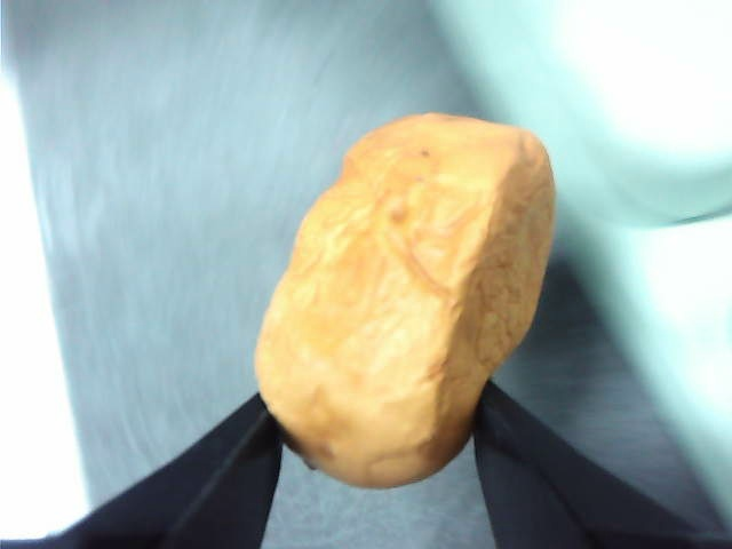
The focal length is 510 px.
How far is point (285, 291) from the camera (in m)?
0.10
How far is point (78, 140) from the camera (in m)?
0.27
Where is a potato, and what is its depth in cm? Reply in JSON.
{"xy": [405, 297], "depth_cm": 8.6}
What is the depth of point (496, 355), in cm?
10.1
